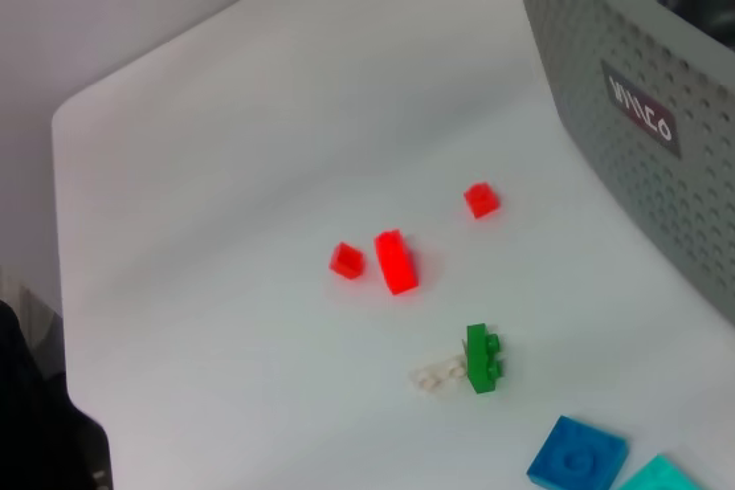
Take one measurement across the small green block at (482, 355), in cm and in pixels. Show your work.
Physical size ≈ 3.4 cm
Edges: (481, 323), (485, 391)
Apparent size = √((485 − 481)² + (391 − 323)²) = 68 px
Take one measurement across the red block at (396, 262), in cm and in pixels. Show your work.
Physical size ≈ 3.7 cm
Edges: (385, 232), (406, 290)
Apparent size = √((406 − 385)² + (290 − 232)²) = 62 px
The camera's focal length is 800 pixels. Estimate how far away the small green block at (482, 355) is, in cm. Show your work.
Distance = focal length × physical size ÷ apparent size = 800 × 3.4 ÷ 68 = 40.0 cm
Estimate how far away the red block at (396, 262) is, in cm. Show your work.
Distance = focal length × physical size ÷ apparent size = 800 × 3.7 ÷ 62 = 47.7 cm
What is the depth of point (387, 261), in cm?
44.3
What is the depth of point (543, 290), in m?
0.41
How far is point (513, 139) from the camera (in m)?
0.49
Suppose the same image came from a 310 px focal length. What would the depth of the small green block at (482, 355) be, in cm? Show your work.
Distance = focal length × physical size ÷ apparent size = 310 × 3.4 ÷ 68 = 15.5 cm
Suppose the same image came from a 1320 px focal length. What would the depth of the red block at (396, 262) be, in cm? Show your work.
Distance = focal length × physical size ÷ apparent size = 1320 × 3.7 ÷ 62 = 78.8 cm
